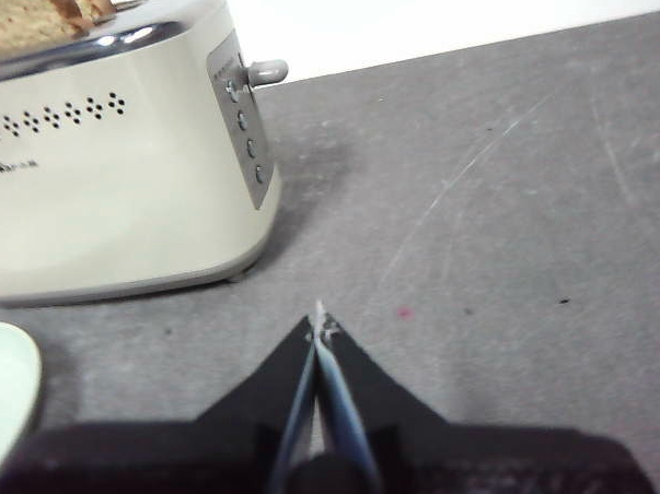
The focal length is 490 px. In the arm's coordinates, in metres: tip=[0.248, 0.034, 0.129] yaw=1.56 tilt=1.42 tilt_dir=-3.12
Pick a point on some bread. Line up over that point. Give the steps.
Bread: pixel (16, 12)
Spot straight below the gripper: below the picture
Gap right in the picture ≈ -0.161 m
Gap up in the picture ≈ 0.211 m
Picture right, in the arm's axes = (cos(yaw), sin(yaw)) = (cos(1.56), sin(1.56)) = (0.011, 1.000)
Picture up, in the arm's axes = (-sin(yaw), cos(yaw)) = (-1.000, 0.011)
Move = gap right * picture right + gap up * picture up = -0.161 * (0.011, 1.000) + 0.211 * (-1.000, 0.011) = (-0.213, -0.159) m
New position = tip + move = (0.248, 0.034) + (-0.213, -0.159) = (0.035, -0.125) m
Distance to move = sqrt((-0.213)^2 + (-0.159)^2) = 0.266 m
Lined up already (within 0.02 m)? 0.266 >= 0.02, so no
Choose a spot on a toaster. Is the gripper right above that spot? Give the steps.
Toaster: pixel (120, 176)
Spot straight below the gripper: below the picture
Gap right in the picture ≈ -0.125 m
Gap up in the picture ≈ 0.177 m
Picture right, in the arm's axes = (cos(yaw), sin(yaw)) = (cos(1.56), sin(1.56)) = (0.011, 1.000)
Picture up, in the arm's axes = (-sin(yaw), cos(yaw)) = (-1.000, 0.011)
Move = gap right * picture right + gap up * picture up = -0.125 * (0.011, 1.000) + 0.177 * (-1.000, 0.011) = (-0.178, -0.123) m
New position = tip + move = (0.248, 0.034) + (-0.178, -0.123) = (0.070, -0.089) m
Distance to move = sqrt((-0.178)^2 + (-0.123)^2) = 0.216 m
Lined up (within 0.02 m)? 0.216 >= 0.02, so no
